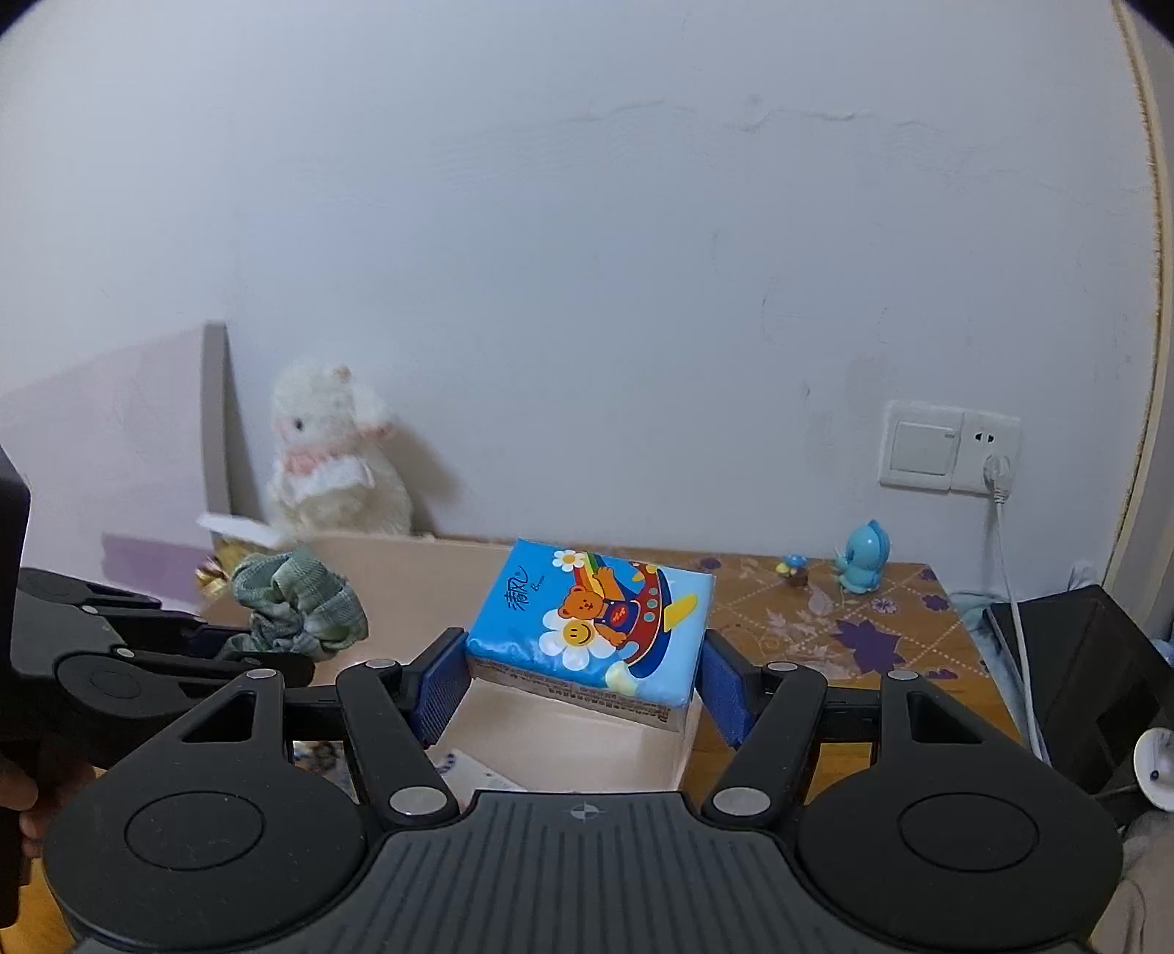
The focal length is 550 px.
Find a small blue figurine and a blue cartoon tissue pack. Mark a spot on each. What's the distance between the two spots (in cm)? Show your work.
Small blue figurine: pixel (866, 555), depth ≈ 47.3 cm
Blue cartoon tissue pack: pixel (580, 627), depth ≈ 13.2 cm
Difference in the image plane ≈ 26.9 cm
Depth difference = 47.3 − 13.2 = 34.1 cm
Straight-line distance = √(difference in the image plane² + depth difference²) = √(26.9² + 34.1²) = 43.4 cm
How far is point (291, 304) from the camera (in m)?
0.556
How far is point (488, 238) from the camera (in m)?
0.492
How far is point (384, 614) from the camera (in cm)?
39.1
